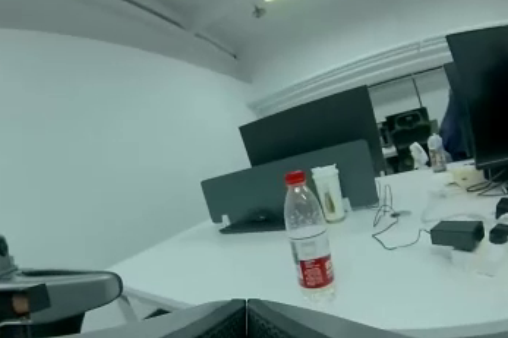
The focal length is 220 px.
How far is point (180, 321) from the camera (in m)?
0.084
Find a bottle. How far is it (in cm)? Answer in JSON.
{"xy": [308, 234], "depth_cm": 33.0}
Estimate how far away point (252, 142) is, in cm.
106.6
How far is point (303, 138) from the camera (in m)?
0.948
